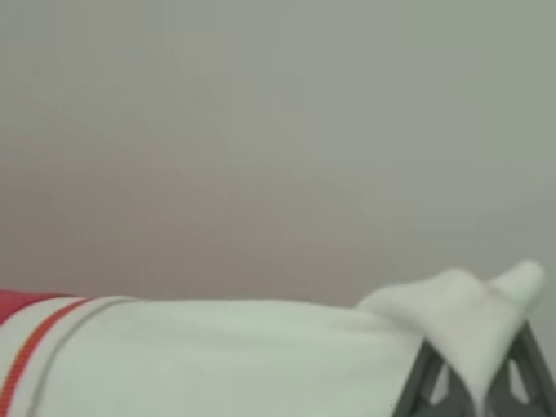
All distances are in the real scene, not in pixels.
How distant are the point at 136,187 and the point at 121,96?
48 mm

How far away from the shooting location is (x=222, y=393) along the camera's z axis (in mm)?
153

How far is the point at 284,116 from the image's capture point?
0.312 m

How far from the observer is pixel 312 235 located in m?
0.340

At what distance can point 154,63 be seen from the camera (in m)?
0.320

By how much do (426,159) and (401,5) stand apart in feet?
0.226

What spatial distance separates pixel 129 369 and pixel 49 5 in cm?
21.1

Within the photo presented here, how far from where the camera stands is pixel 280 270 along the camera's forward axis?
35.8cm

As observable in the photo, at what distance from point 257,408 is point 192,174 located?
20.8cm

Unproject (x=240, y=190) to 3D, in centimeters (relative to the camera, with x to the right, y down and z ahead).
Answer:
(-1.7, -0.9, 34.0)

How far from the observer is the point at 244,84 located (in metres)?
0.310

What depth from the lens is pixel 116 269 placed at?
394mm

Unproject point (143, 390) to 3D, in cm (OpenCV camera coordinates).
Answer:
(-3.1, 4.4, 16.2)

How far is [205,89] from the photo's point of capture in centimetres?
31.8

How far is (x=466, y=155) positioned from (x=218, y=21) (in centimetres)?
12.1

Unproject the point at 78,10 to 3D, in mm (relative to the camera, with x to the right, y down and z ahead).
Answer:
(-82, -84, 320)

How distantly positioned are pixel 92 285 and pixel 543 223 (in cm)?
26.1

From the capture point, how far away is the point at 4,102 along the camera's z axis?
357 mm
